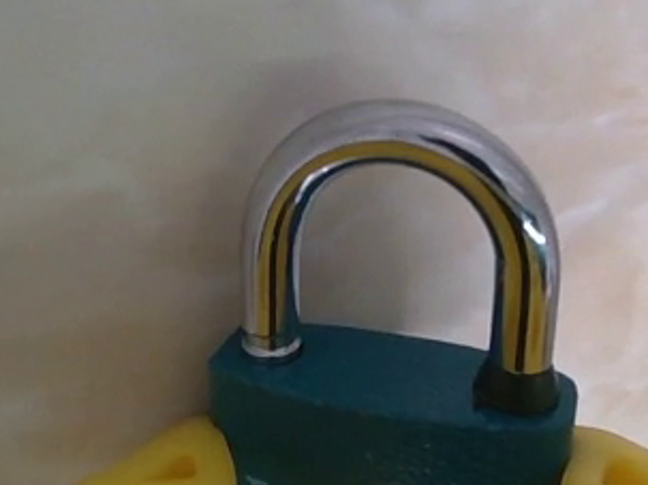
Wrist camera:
**Question:** Estimate the distance from the camera to the spot at pixel (642, 63). Answer in cm. Roughly is fine.
**Answer:** ~10cm.

**Question:** What is the distance between the camera and the spot at pixel (379, 157)? Answer in cm. Roughly is fine.
**Answer:** ~8cm.

**Question:** How far is the spot at pixel (225, 54) from me, looking through this camera? Answer in cm. Roughly is fine.
**Answer:** ~8cm.

**Question:** What's the range from the camera to the spot at pixel (302, 332)? Answer in cm. Roughly is fine.
**Answer:** ~9cm.

**Question:** What's the camera's distance to the spot at pixel (349, 340)? Answer in cm. Roughly is fine.
**Answer:** ~9cm.

**Question:** How far does the spot at pixel (225, 54) sit from the spot at pixel (302, 332)? Answer in cm. Roughly is fine.
**Answer:** ~3cm.

**Question:** Find the distance between the spot at pixel (317, 22) and the spot at pixel (642, 63). Answer in cm. Roughly is fine.
**Answer:** ~5cm.

